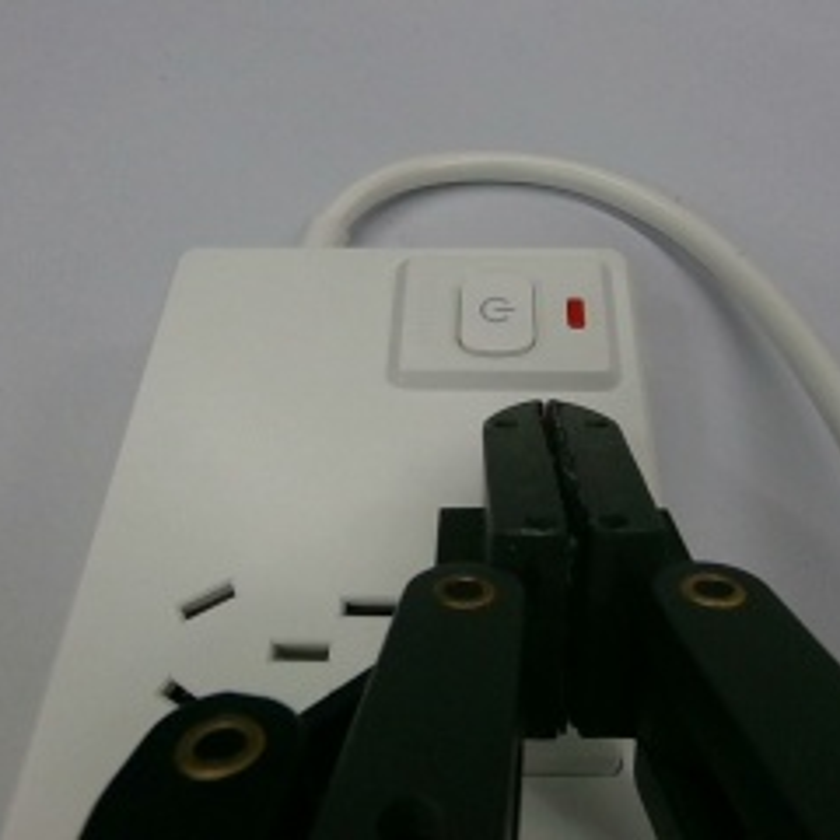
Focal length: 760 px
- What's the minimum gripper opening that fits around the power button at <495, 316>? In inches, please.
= 0.5
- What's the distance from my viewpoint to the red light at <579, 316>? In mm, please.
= 131
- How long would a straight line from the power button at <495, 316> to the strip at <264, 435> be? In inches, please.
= 1.7
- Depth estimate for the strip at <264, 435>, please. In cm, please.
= 12.0
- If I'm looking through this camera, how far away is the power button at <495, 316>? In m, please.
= 0.130
